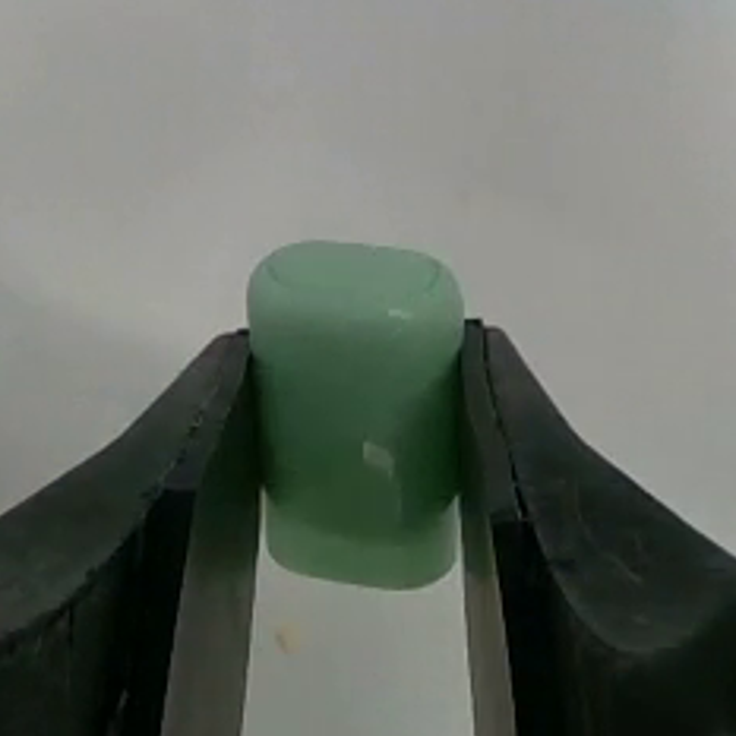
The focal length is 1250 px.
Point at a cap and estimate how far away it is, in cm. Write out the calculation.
Location: (355, 462)
Edges: (346, 581), (359, 243)
Size in the image = sqrt((359 - 346)^2 + (581 - 243)^2) = 338 px
True size: about 3.9 cm
Distance from the camera = focal length * true size / size in the image = 1250 * 3.9 / 338 = 14.4 cm
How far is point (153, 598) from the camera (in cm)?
8.2
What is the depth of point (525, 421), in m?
0.112
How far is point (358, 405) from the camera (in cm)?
13.3
